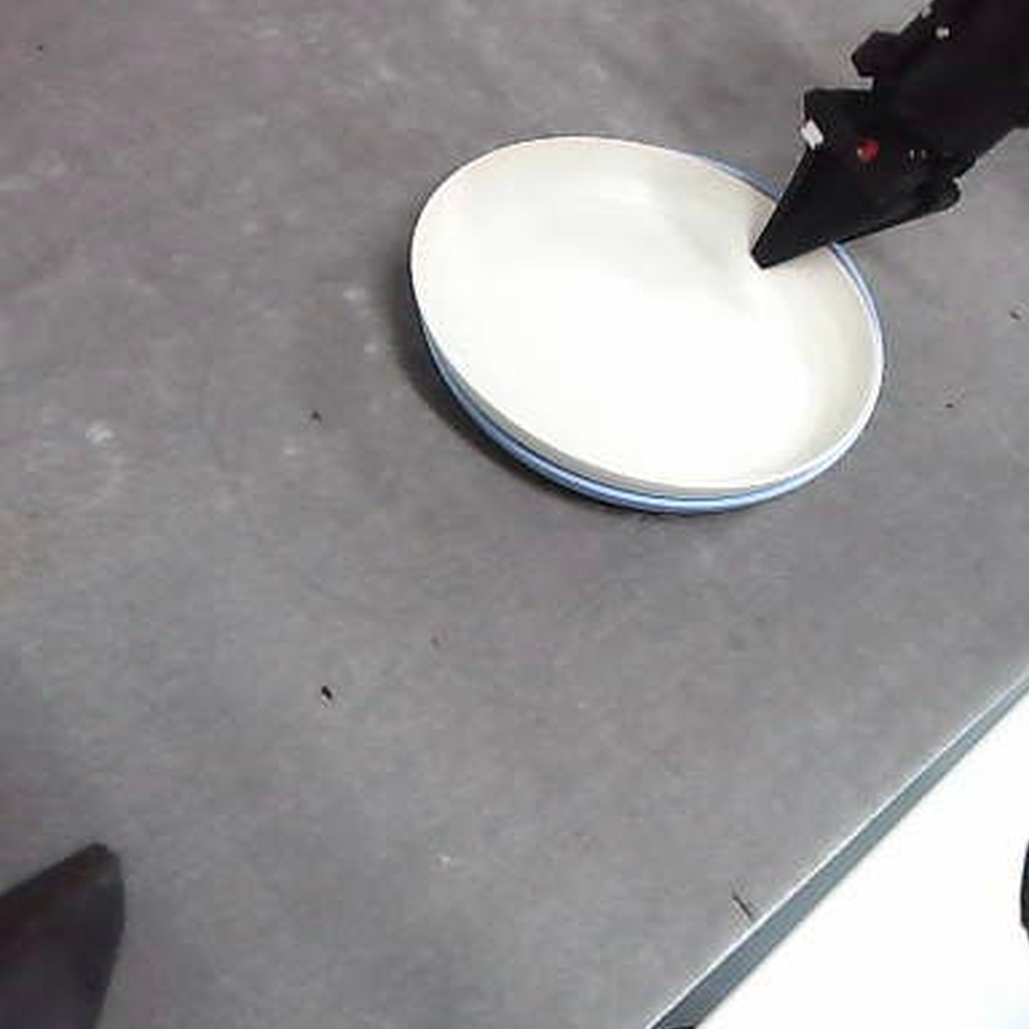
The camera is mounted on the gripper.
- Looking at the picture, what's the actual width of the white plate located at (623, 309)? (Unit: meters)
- About 0.202 meters
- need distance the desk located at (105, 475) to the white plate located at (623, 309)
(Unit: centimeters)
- About 22.6 centimeters
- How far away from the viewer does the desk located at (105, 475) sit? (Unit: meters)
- About 0.447 meters
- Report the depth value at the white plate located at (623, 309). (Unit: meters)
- About 0.534 meters
